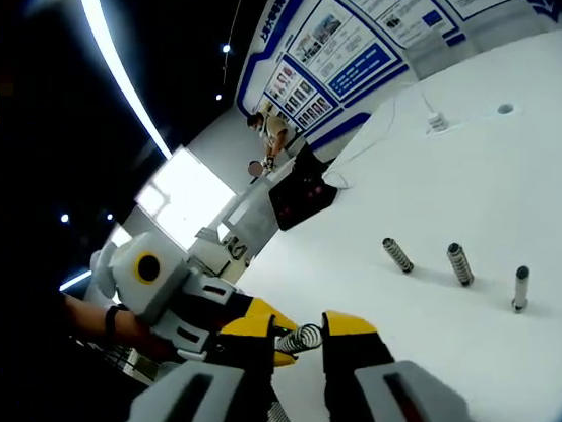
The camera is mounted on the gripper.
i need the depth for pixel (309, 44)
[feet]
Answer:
about 7 feet
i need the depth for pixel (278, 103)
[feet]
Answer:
about 11 feet
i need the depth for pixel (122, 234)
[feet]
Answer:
about 13 feet
